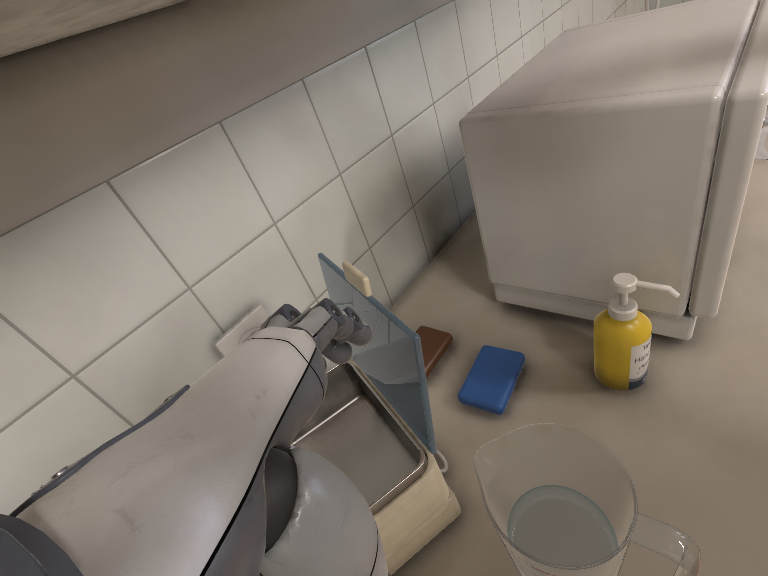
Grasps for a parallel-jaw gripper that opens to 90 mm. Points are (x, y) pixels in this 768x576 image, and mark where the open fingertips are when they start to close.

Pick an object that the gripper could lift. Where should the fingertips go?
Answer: [[465, 374], [523, 389]]

